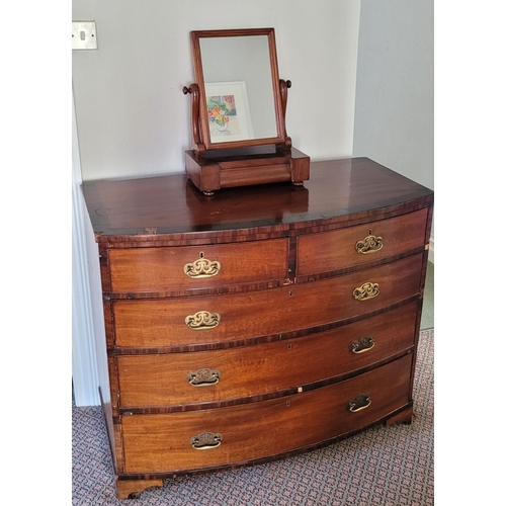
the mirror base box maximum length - 41 cm
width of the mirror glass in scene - 26 cm
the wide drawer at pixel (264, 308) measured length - 96 cm
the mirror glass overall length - 39 cm
